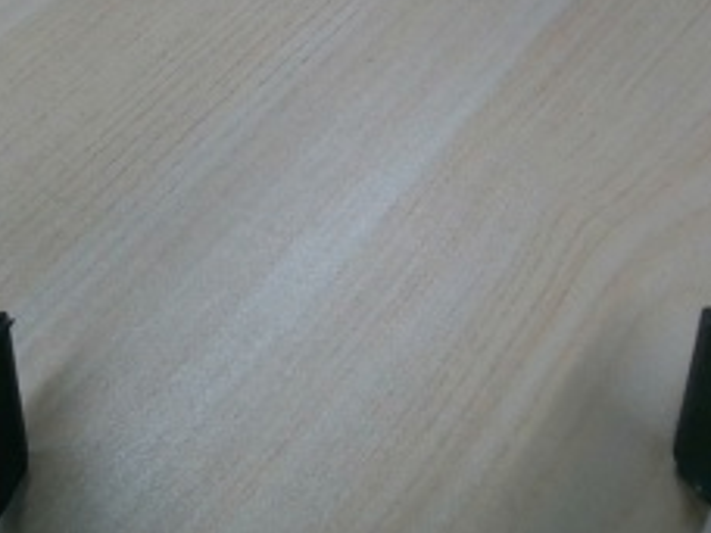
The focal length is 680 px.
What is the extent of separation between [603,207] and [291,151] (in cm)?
5.7

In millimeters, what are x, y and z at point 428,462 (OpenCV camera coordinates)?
(11, 29, 100)

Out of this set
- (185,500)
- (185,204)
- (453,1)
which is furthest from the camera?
(453,1)

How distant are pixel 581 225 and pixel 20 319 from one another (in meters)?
0.097

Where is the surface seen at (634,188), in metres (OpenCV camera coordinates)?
(0.051, -0.014, 0.129)

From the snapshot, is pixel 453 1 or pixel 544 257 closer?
pixel 544 257

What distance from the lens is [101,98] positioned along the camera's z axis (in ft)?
0.415

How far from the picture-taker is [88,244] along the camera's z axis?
111mm

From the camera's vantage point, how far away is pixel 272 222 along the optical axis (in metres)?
0.117

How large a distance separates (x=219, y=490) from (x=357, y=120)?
73mm

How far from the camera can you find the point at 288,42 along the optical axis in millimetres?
138

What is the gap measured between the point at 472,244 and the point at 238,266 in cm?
4.0

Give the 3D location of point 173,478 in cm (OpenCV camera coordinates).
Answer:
(-2.6, 3.1, 9.5)

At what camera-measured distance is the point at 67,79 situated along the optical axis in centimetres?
12.8

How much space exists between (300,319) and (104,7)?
0.082 metres

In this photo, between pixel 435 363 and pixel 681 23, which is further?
pixel 681 23

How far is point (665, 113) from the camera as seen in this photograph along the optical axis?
0.138 meters

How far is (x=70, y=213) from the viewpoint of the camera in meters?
0.114

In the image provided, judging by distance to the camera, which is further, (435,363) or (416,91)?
(416,91)

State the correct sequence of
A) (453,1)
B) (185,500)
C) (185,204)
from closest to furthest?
(185,500)
(185,204)
(453,1)

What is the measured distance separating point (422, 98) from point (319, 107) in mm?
20

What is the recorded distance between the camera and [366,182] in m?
0.123

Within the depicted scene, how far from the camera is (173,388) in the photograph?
0.333ft
